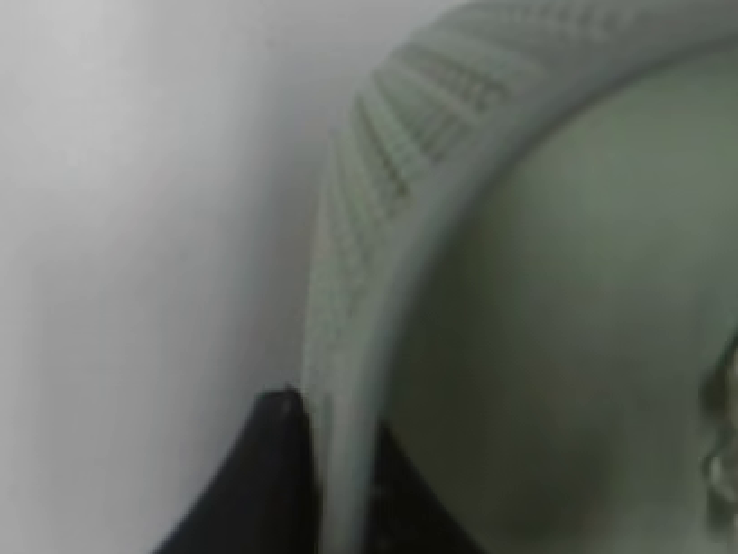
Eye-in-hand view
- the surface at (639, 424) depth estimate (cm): 19
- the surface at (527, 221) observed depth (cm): 17
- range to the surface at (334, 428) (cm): 11
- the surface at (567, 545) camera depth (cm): 20
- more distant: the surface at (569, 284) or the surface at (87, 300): surface at (87, 300)
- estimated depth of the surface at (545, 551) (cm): 20
